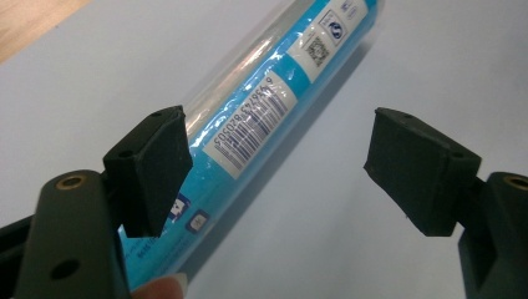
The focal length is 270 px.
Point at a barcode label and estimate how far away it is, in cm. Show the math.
Position in the image: (233, 146)
Edges: (219, 164), (286, 83)
Size in the image = √((286 − 219)² + (164 − 83)²) = 105 px
True size ≈ 6.1 cm
Depth = focal length × true size ÷ size in the image = 270 × 6.1 ÷ 105 = 15.7 cm
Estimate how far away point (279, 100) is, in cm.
15.8
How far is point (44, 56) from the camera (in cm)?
21.6
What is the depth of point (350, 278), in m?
0.175
